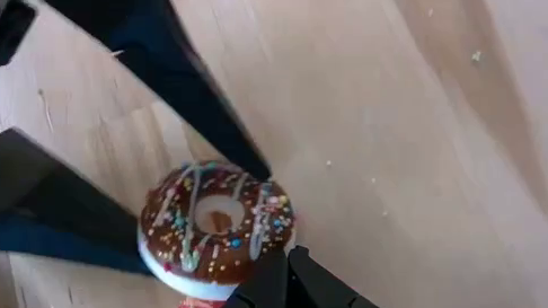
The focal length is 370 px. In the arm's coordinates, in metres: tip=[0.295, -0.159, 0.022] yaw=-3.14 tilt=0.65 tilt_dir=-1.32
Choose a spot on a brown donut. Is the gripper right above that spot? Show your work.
Brown donut: at (200, 255)
Where the gripper would land: (295, 273)
Gap right in the picture ≈ -0.025 m
Gap up in the picture ≈ 0.003 m
Picture right, in the arm's axes = (cos(yaw), sin(yaw)) = (cos(-3.14), sin(-3.14)) = (-1.000, -0.002)
Picture up, in the arm's axes = (-sin(yaw), cos(yaw)) = (0.002, -1.000)
Move = gap right · picture right + gap up · picture up = -0.025 · (-1.000, -0.002) + 0.003 · (0.002, -1.000) = (0.025, -0.003) m
Goal = tip + move = (0.295, -0.159) + (0.025, -0.003) = (0.320, -0.162) m
Length of the move = √(0.025² + (-0.003)²) = 0.025 m
Lined up (within 0.02 m)? 0.025 ≥ 0.02, so no
